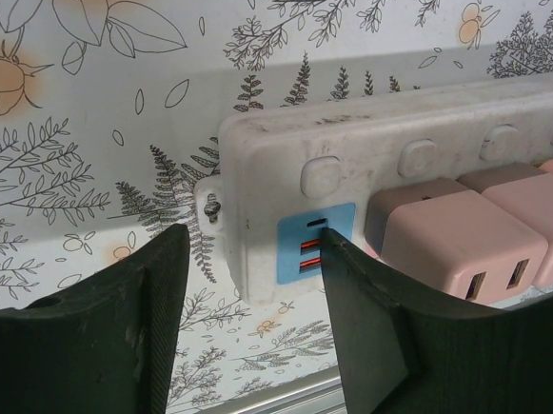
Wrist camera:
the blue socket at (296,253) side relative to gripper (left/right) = Right
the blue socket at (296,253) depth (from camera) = 15 centimeters
